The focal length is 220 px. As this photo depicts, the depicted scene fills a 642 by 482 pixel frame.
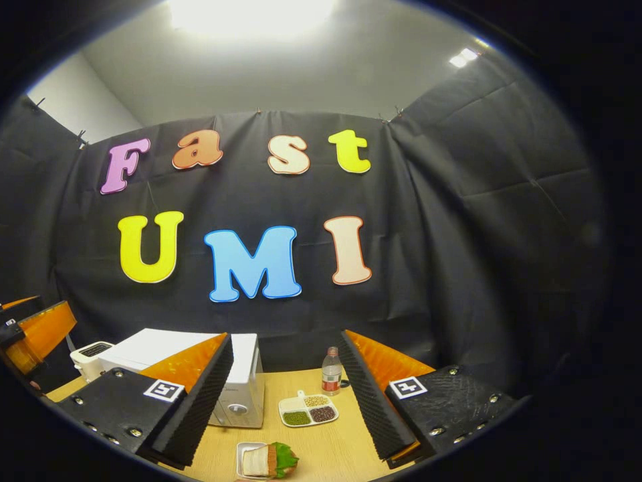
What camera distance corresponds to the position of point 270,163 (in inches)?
33.09

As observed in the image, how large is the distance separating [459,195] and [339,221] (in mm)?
528

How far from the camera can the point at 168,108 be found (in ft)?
4.64

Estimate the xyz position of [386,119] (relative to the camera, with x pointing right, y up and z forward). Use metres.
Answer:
(0.446, 0.847, 1.097)

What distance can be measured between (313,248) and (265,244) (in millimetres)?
188

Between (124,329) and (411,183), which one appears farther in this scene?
(411,183)

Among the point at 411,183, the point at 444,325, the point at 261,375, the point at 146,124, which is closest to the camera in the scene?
the point at 261,375

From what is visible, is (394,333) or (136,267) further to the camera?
(394,333)

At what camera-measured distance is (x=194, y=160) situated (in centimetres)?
73.5

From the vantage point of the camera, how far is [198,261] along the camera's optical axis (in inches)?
27.64

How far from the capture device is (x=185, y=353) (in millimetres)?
92

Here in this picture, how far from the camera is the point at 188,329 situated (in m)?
0.65

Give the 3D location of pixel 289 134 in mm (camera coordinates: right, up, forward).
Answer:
(-126, 573, 899)

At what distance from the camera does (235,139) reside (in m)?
0.81

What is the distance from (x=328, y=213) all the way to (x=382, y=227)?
0.25 m

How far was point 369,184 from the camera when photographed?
946 mm

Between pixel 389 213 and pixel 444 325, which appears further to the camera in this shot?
pixel 389 213

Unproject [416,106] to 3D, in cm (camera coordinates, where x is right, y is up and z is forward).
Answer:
(54.5, 77.9, 82.4)

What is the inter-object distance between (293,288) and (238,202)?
1.426 feet

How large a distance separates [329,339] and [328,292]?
8.73 inches

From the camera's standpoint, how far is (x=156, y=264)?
632 millimetres

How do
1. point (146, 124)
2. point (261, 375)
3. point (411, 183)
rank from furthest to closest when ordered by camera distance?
point (146, 124) > point (411, 183) > point (261, 375)

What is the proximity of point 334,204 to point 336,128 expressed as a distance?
0.49m
